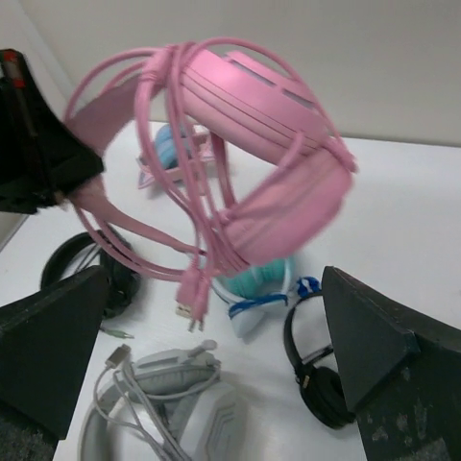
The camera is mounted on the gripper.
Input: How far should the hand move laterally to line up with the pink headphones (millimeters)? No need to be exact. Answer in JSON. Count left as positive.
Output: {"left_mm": -21}
